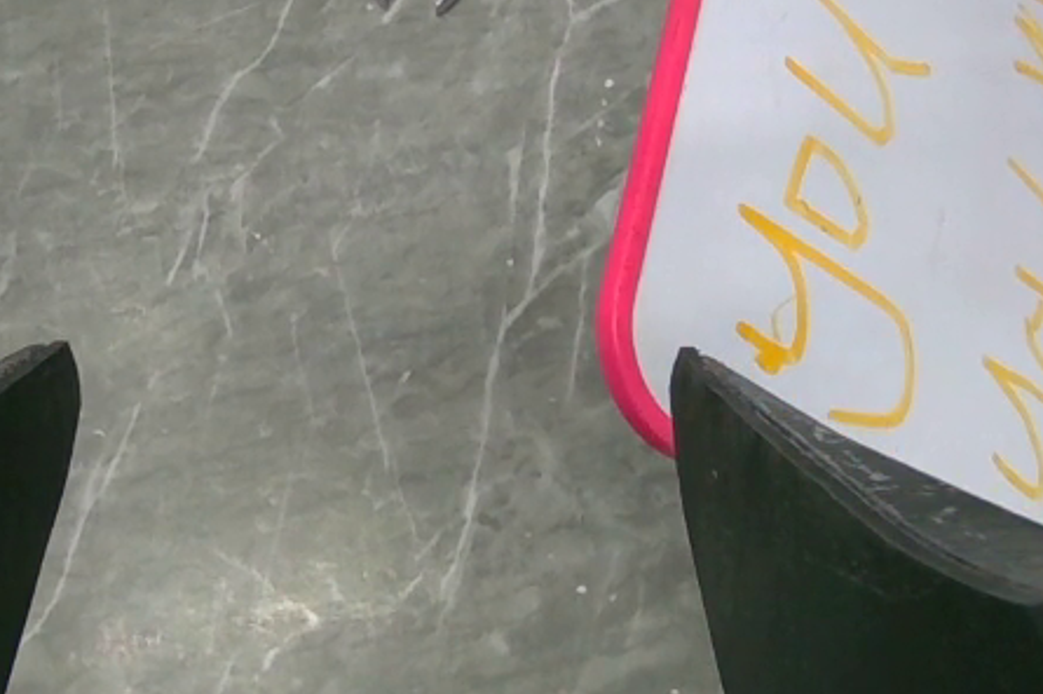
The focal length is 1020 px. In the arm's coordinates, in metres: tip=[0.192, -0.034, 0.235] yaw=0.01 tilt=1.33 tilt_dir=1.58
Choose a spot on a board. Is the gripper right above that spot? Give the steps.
Board: at (931, 219)
Spot straight below the gripper: (384, 579)
Error right in the picture ≈ 0.148 m
Error up in the picture ≈ 0.080 m
Picture right, in the arm's axes = (cos(yaw), sin(yaw)) = (cos(0.01), sin(0.01)) = (1.000, 0.010)
Picture up, in the arm's axes = (-sin(yaw), cos(yaw)) = (-0.010, 1.000)
Move = error right × picture right + error up × picture up = 0.148 × (1.000, 0.010) + 0.080 × (-0.010, 1.000) = (0.147, 0.081) m
New position = tip + move = (0.192, -0.034) + (0.147, 0.081) = (0.339, 0.047) m
Length of the move = √(0.147² + 0.081²) = 0.168 m
Lined up (within 0.02 m)? 0.168 ≥ 0.02, so no
